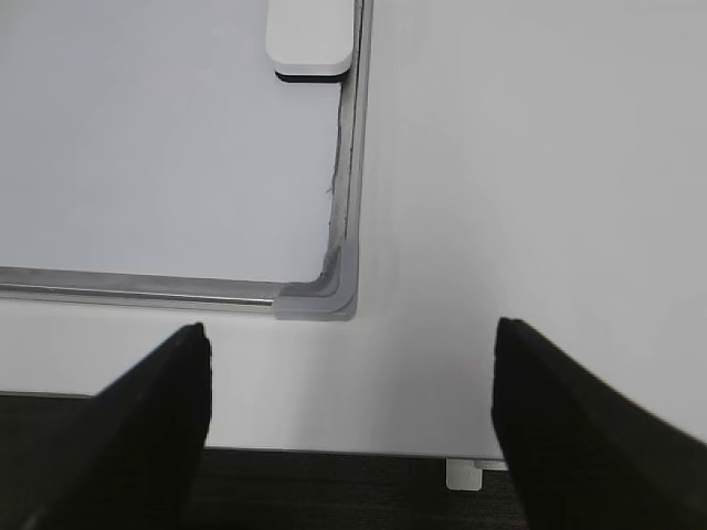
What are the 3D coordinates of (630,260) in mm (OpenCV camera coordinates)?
(167, 9, 332)

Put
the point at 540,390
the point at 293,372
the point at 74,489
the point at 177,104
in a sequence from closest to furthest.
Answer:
1. the point at 74,489
2. the point at 540,390
3. the point at 293,372
4. the point at 177,104

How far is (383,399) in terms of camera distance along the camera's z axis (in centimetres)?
30.0

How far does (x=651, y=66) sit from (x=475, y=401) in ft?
0.93

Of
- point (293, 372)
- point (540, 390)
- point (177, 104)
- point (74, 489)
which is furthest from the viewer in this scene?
point (177, 104)

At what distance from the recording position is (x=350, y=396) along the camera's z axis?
0.30 metres

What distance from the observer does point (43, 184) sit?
0.36 meters

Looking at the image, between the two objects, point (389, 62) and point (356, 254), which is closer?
point (356, 254)

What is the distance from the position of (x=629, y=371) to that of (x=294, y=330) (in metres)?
0.19

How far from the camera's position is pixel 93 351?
0.31 m

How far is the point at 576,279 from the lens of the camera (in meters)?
0.33

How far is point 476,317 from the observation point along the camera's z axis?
12.54 inches

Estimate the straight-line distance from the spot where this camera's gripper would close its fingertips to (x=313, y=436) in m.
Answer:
0.19

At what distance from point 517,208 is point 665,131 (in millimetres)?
123

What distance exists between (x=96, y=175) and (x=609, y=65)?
368 mm

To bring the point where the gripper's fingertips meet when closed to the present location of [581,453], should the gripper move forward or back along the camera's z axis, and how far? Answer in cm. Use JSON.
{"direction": "back", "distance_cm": 4.1}

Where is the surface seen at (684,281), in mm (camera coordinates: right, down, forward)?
(195, 21, 325)

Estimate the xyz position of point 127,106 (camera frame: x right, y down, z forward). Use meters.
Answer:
(-0.160, -0.097, 0.383)

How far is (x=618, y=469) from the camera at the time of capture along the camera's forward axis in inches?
2.74

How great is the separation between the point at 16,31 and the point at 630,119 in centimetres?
45.7

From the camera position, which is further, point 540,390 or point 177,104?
point 177,104

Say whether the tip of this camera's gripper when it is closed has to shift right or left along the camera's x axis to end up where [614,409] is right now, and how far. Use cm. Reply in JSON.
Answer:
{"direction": "right", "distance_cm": 4.0}

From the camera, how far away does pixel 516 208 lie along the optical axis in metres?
0.35

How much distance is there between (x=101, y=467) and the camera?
71 millimetres

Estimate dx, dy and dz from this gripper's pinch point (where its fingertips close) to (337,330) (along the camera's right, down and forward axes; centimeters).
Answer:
(-1.0, 2.5, 19.5)

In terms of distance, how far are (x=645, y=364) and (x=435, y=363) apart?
0.383ft
